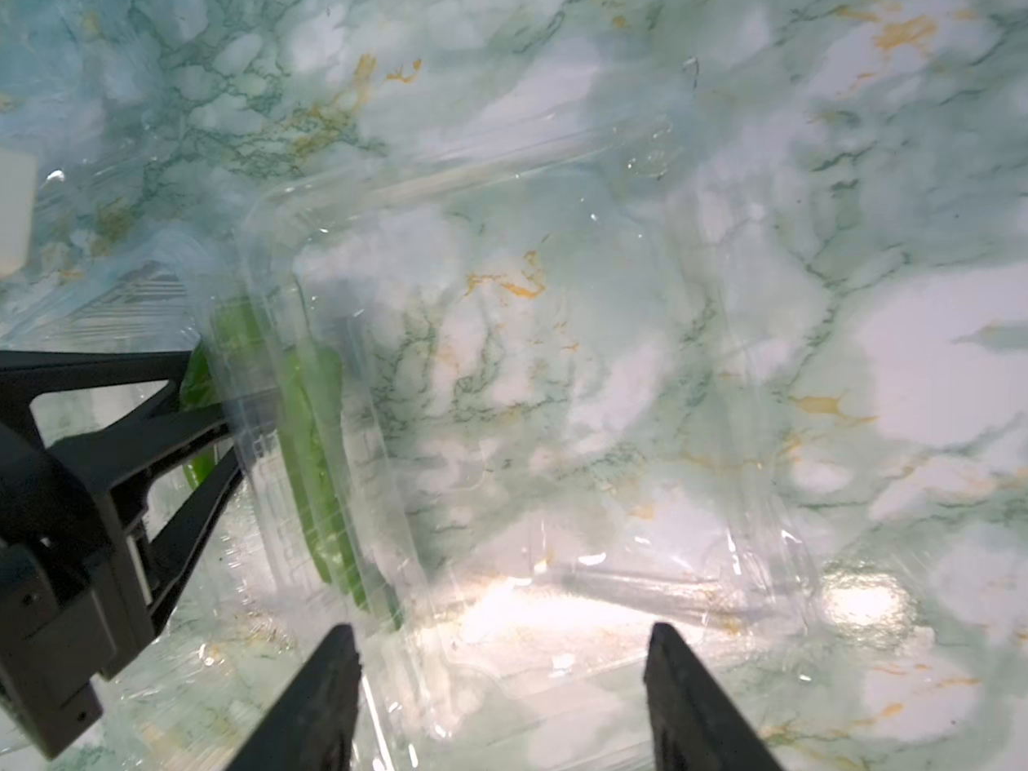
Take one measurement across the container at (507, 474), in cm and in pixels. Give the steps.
Actual span: about 19.3 cm
Opposite edges: (264, 543), (756, 412)
Apparent span = sqrt((756 - 264)^2 + (543 - 412)^2) = 509 px
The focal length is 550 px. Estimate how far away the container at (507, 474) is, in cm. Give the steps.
Distance = focal length * actual span / apparent span = 550 * 19.3 / 509 = 20.9 cm
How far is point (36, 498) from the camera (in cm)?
13.9
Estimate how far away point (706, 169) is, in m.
0.160
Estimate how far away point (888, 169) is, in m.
0.146
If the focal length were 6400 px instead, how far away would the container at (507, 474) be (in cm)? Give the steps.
Distance = focal length * actual span / apparent span = 6400 * 19.3 / 509 = 242.7 cm
